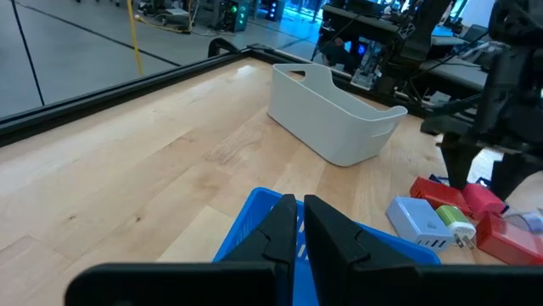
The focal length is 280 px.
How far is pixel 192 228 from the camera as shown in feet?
0.842

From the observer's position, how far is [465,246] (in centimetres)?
31.6

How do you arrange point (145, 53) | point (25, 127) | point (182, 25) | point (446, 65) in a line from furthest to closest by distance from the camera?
point (182, 25)
point (145, 53)
point (446, 65)
point (25, 127)

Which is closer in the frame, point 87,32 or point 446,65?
point 446,65

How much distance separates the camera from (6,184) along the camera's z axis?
0.247 m

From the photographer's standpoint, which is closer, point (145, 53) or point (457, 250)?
point (457, 250)

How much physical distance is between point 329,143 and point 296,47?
461.0cm

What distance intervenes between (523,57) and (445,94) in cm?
68.3

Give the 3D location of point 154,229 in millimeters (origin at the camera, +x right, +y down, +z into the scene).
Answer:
(-107, 66, 246)

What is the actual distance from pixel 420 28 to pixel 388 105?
0.622 ft

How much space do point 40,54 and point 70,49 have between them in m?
0.293

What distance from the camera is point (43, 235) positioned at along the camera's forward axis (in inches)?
8.50

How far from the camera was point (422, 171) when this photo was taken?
0.460m

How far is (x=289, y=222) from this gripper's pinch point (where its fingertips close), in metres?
0.031

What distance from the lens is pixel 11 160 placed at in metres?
0.269

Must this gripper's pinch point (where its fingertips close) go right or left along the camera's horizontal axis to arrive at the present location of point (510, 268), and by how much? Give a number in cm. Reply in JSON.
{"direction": "right", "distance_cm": 2.1}

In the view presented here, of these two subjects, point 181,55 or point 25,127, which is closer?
point 25,127

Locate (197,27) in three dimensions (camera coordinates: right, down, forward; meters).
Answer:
(-1.285, -2.152, 4.594)

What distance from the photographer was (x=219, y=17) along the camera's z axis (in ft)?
15.354

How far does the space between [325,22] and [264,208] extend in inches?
45.09

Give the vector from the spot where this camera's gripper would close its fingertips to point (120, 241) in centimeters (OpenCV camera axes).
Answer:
(-13.8, 5.3, 11.9)

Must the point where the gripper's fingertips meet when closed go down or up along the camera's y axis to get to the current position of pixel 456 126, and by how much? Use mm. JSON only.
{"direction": "up", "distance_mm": 57}

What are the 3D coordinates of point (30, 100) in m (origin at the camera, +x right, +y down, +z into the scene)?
(-1.655, -0.375, 1.852)

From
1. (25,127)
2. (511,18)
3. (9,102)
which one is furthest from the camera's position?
(9,102)

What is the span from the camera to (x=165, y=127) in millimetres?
380

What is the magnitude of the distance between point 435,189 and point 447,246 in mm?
76

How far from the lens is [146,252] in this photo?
0.226 metres
